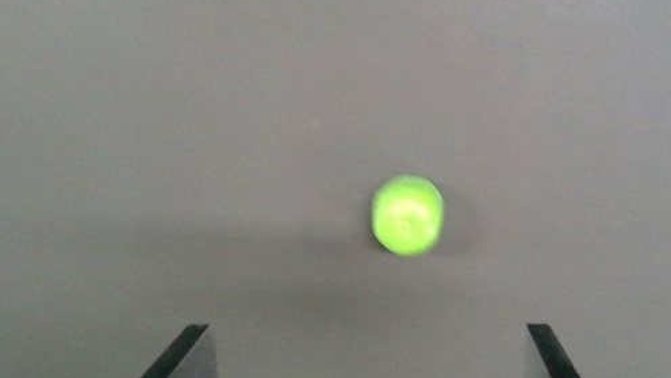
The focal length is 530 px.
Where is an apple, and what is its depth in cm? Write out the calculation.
Position in the image: (406, 214)
Edge pixels: (407, 175), (407, 256)
Size in pixels = 256 - 175 = 81 px
True size ~ 7.8 cm
Distance = focal length * true size / size in pixels = 530 * 7.8 / 81 = 51.0 cm
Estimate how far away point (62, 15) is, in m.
0.530
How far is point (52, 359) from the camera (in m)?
0.593
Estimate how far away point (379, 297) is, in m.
0.567
